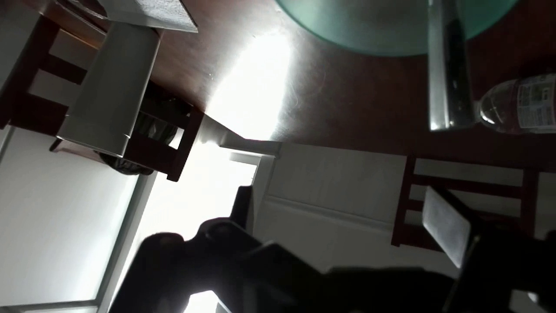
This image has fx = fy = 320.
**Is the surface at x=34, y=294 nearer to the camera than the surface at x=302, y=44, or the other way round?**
surface at x=302, y=44

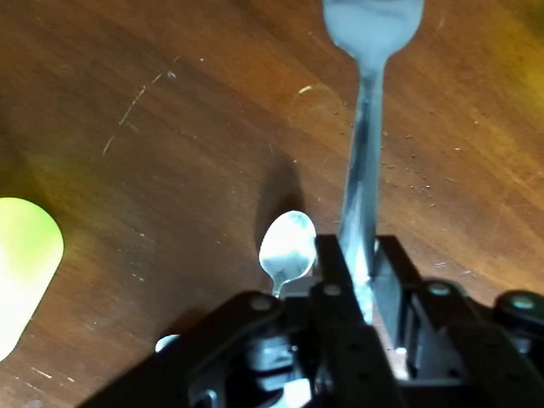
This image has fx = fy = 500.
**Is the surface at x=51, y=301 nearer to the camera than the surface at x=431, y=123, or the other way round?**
surface at x=431, y=123

